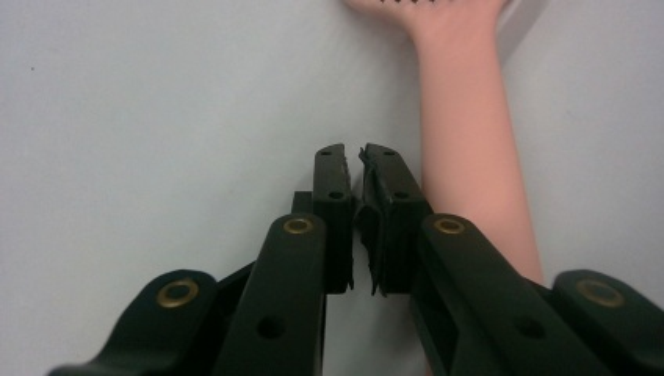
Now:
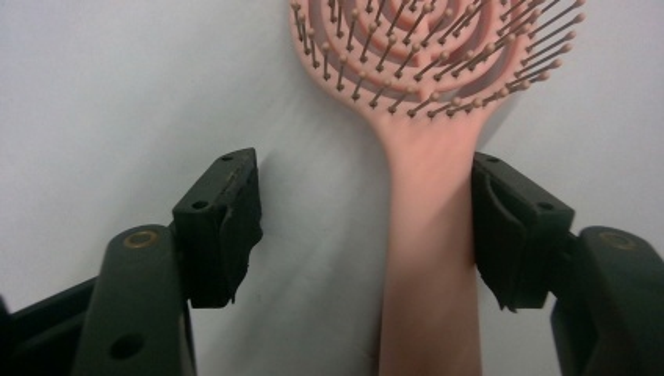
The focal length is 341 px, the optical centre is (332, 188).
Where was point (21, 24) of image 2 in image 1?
[143, 16]
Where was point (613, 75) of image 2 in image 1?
out of view
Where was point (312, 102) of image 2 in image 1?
[352, 34]
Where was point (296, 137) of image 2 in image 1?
[340, 63]
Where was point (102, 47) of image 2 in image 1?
[193, 21]
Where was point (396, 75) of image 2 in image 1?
out of view
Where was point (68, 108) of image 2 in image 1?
[167, 67]
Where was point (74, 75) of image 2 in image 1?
[173, 44]
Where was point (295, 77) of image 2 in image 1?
[337, 18]
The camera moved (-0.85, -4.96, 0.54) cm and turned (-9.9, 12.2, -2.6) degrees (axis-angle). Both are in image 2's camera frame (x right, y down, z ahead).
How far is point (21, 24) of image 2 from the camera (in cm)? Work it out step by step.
Match in image 1: (143, 16)
Lens distortion: small
Corrected for the turn = (143, 16) rotated by (9.9, -12.2, 2.6) degrees = (11, -120)
Parallax in y = -120 − 24 = -144 px
Pixels from centre = -120 − 188 = -308 px
Depth = (focal length × move down − pixels from centre × move ahead) ÷ parallax = (341 × (-4.96) − (-308) × 0.54) ÷ (-144) = (-1691.36 − (-166.32)) ÷ (-144) = -1525.04 ÷ (-144) = 10.6 cm
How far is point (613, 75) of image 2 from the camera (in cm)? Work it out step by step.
Match in image 1: out of view, so can't triangulate
Depth ≈ 10.7 cm
